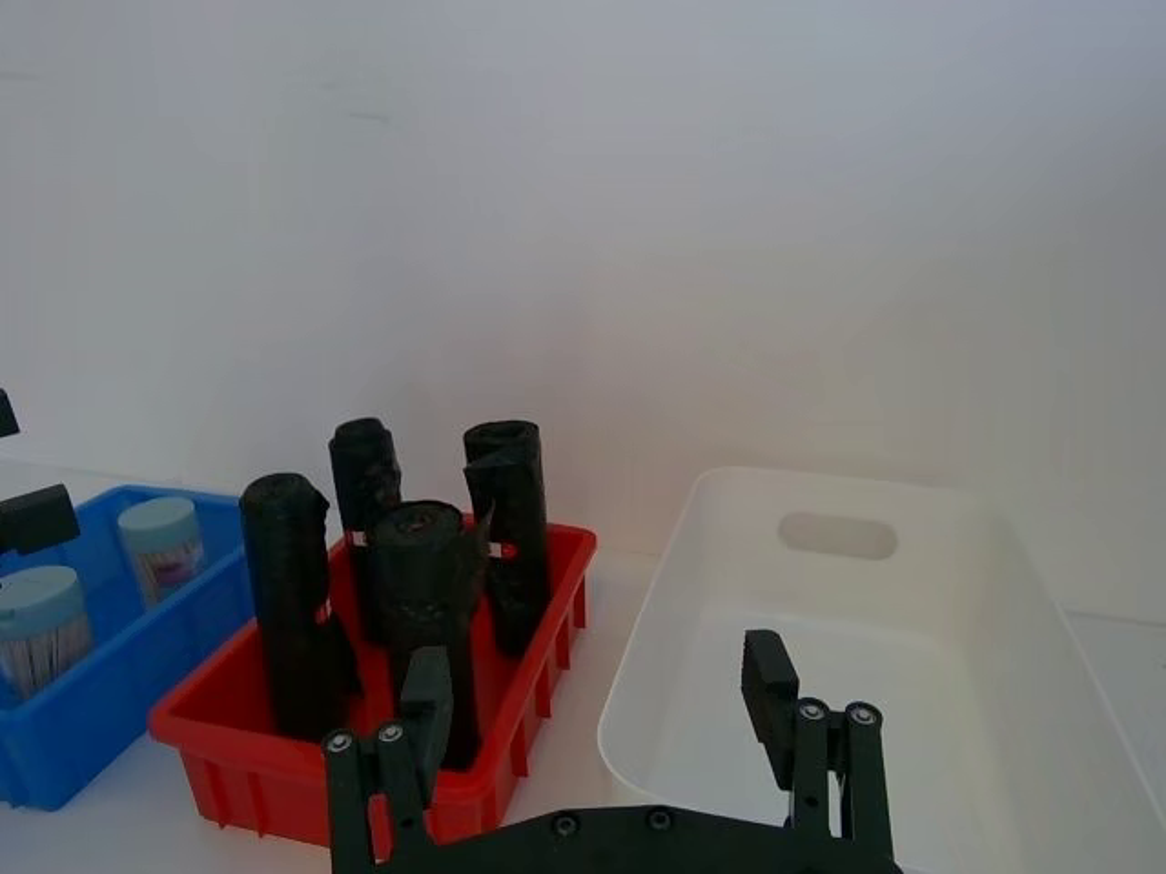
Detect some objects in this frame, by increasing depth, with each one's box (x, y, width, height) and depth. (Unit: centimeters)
- black plastic bag roll: [372, 501, 113, 269], 32.7 cm
- red plastic basket: [149, 524, 447, 334], 34.5 cm
- blue plastic basket: [0, 486, 253, 324], 36.7 cm
- white plastic bin: [599, 468, 567, 406], 37.6 cm
- black plastic bag roll: [240, 473, 121, 270], 39.2 cm
- clear toothpick container: [0, 566, 93, 133], 42.9 cm
- black plastic bag roll: [465, 421, 87, 236], 43.1 cm
- black plastic bag roll: [330, 417, 71, 226], 45.1 cm
- clear toothpick container: [118, 495, 88, 113], 50.5 cm

